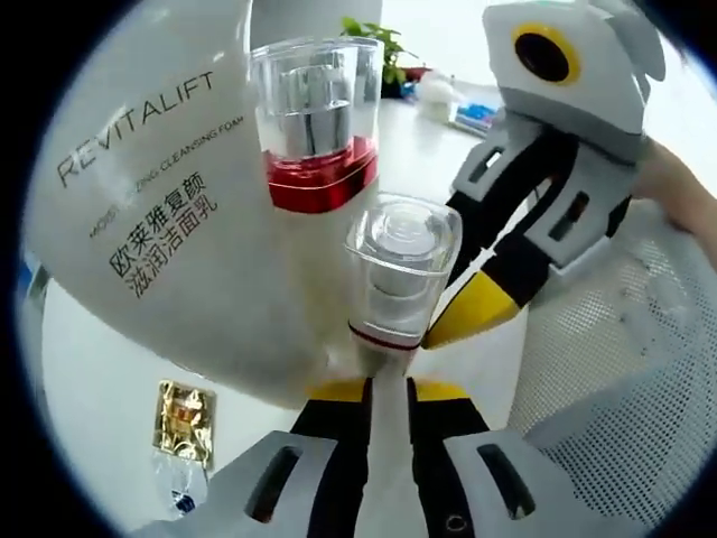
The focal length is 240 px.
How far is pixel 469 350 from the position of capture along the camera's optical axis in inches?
6.36

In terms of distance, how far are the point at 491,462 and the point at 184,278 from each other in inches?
3.37

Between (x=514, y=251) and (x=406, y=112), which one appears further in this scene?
(x=406, y=112)

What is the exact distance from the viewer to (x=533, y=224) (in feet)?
0.265

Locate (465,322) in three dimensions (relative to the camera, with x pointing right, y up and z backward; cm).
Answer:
(3.4, -1.9, -9.2)

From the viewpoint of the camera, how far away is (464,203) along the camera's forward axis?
104 mm

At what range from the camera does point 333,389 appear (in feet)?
0.303

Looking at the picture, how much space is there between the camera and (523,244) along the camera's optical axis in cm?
8.1

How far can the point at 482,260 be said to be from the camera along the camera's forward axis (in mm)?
218

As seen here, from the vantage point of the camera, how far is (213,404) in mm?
119

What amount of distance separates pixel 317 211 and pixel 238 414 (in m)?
0.149

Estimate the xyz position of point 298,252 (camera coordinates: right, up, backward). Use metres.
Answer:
(-0.024, 0.007, -0.067)

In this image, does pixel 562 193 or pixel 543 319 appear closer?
pixel 562 193

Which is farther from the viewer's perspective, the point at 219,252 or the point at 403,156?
the point at 403,156

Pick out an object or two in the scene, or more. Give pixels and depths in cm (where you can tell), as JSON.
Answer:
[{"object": "tube", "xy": [157, 202]}, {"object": "pump bottle", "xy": [314, 129], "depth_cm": 5.2}, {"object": "counter", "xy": [101, 370]}]

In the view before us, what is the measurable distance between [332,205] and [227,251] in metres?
0.031

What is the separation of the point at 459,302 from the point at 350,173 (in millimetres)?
66

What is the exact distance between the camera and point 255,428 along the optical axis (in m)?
0.115
